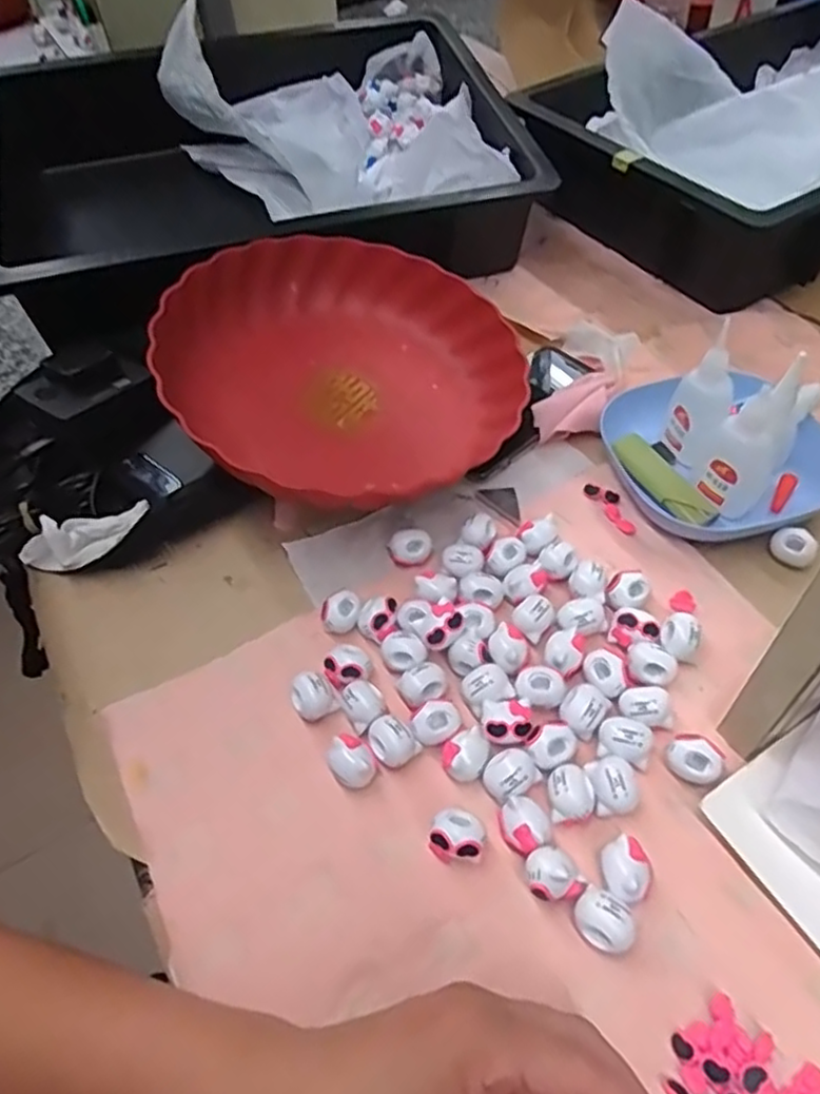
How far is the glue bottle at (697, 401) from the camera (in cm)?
46.0
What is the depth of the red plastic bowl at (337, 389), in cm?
50.4
